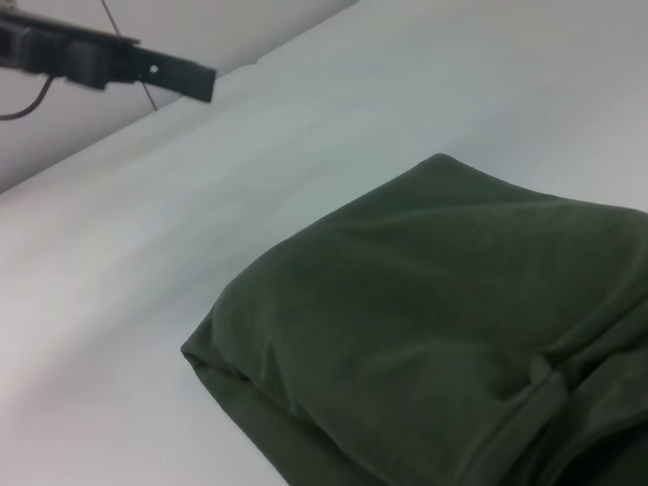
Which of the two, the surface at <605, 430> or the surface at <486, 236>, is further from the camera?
Of the surface at <605, 430> and the surface at <486, 236>, the more remote from the camera is the surface at <486, 236>.
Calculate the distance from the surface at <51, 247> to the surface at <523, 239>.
The 3D distance between the surface at <51, 247> and the surface at <523, 239> comes to 46.0 cm.
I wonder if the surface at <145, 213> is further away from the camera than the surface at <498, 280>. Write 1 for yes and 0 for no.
1
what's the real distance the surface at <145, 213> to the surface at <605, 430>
distance from the surface at <145, 213> to the surface at <605, 430> is roughly 47.4 cm
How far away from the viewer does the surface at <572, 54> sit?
From the lens, the surface at <572, 54> is about 58.7 cm away.
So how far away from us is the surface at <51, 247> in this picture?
The scene depth at the surface at <51, 247> is 61.0 cm.
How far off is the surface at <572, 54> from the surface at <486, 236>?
The direct distance between the surface at <486, 236> and the surface at <572, 54> works out to 30.4 cm.
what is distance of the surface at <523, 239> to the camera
The distance between the camera and the surface at <523, 239> comes out to 36.5 cm.
